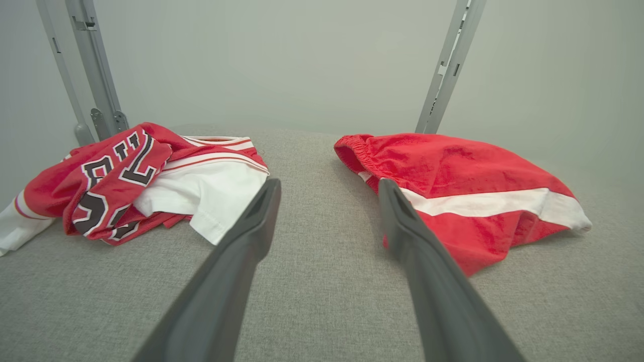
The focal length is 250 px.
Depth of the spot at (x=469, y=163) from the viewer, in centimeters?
around 29 cm
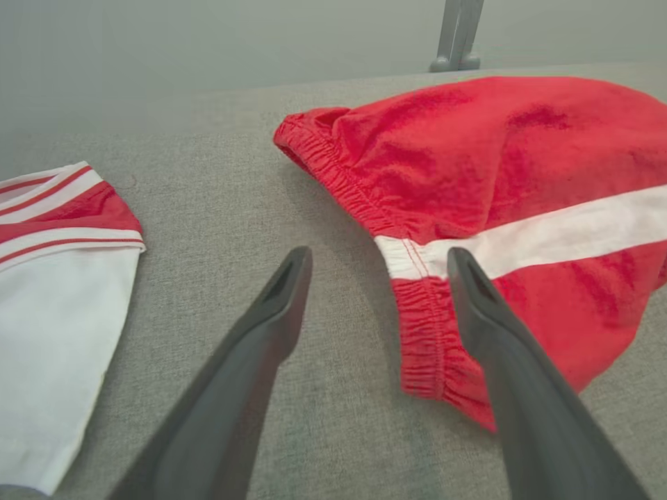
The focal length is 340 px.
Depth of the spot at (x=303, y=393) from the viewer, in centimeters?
around 17 cm
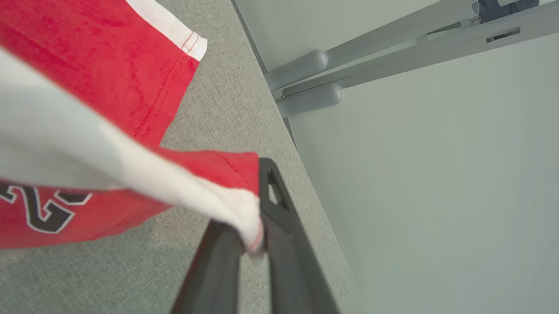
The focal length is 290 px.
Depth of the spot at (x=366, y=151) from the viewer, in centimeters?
around 58 cm
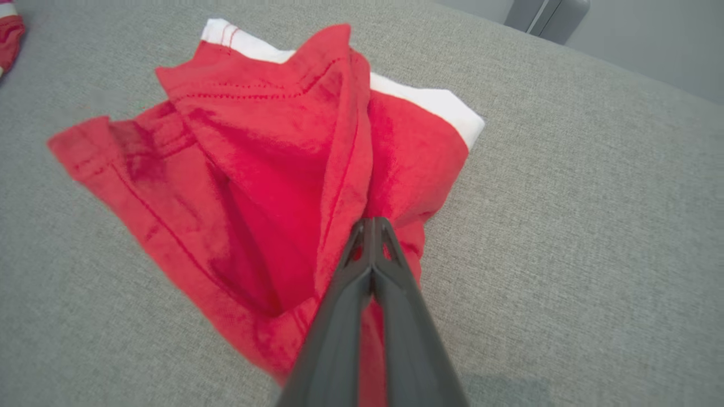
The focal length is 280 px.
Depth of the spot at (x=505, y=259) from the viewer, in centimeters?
around 16 cm
